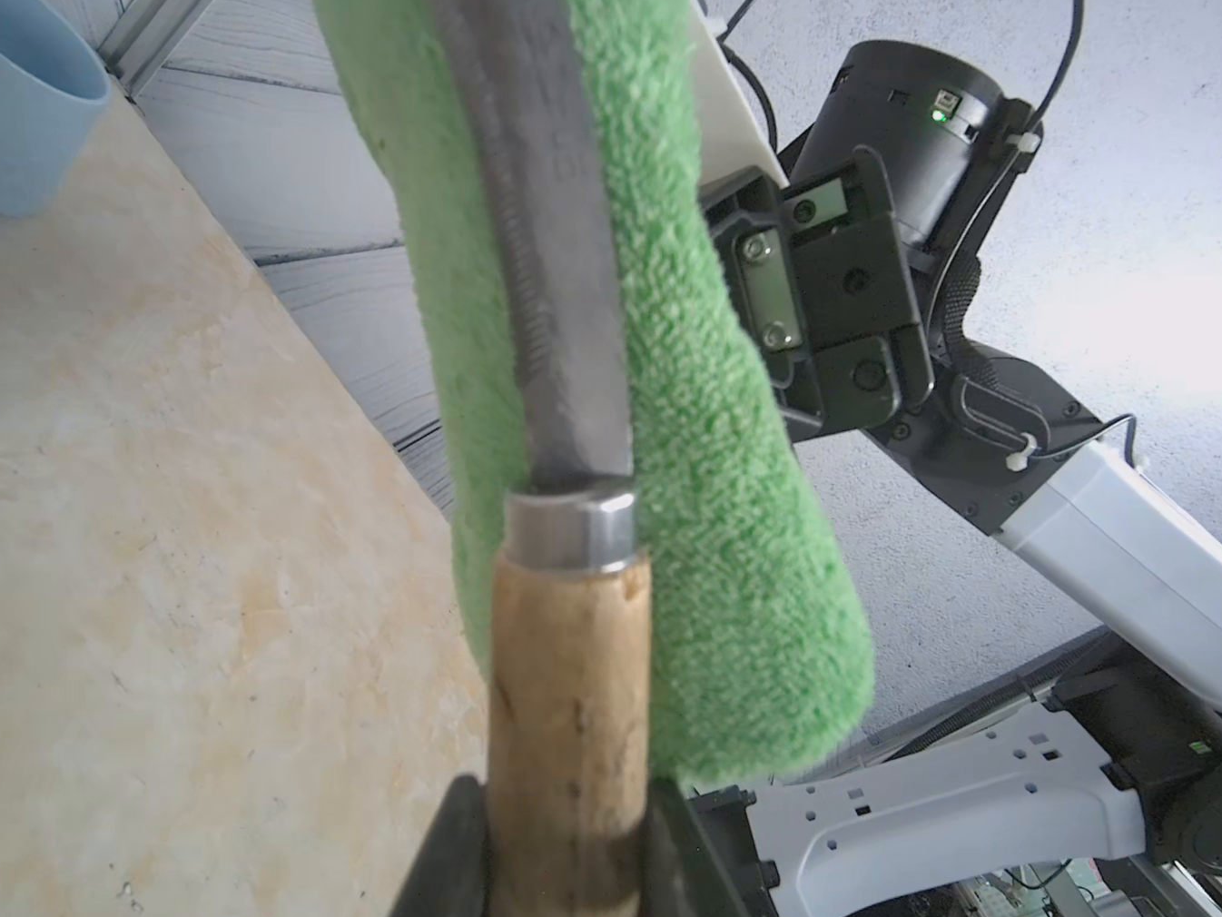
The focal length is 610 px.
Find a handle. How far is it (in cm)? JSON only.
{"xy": [567, 745], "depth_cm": 6.6}
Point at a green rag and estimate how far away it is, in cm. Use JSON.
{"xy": [762, 663], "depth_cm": 7.7}
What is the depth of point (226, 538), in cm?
36.1
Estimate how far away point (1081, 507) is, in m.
0.262
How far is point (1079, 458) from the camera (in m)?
0.256
